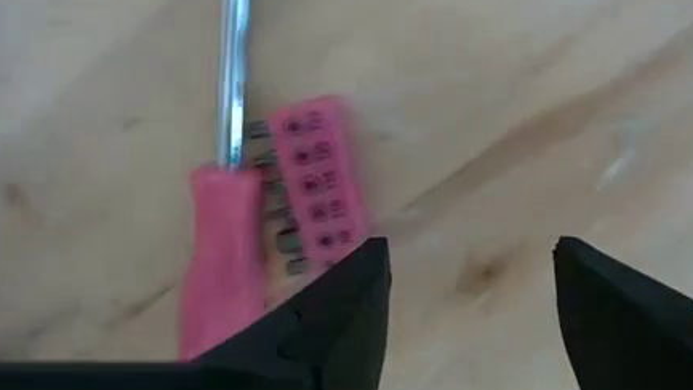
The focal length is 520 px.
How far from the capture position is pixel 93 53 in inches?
5.65

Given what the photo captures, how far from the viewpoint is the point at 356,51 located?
0.14 m

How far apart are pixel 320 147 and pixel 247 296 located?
4.7 centimetres

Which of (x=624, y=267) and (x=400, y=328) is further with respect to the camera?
(x=400, y=328)

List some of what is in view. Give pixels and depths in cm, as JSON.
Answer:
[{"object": "loose red screwdriver", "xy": [226, 197], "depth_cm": 14.1}]

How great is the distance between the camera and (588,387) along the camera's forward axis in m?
0.08

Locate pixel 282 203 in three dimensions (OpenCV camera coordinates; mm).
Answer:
(-17, 2, 147)

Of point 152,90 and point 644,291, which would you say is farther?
point 152,90

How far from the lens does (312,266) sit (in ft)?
0.48

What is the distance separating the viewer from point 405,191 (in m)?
0.14

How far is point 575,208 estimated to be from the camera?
142 millimetres

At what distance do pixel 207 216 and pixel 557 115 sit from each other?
3.88 inches

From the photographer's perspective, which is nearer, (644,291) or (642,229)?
(644,291)

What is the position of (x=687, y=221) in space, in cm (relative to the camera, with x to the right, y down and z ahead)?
(9.9, 0.8, 13.9)

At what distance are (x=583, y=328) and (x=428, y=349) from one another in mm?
82

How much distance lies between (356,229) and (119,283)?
74 millimetres

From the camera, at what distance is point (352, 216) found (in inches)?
5.46

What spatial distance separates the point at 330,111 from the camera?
13.3cm
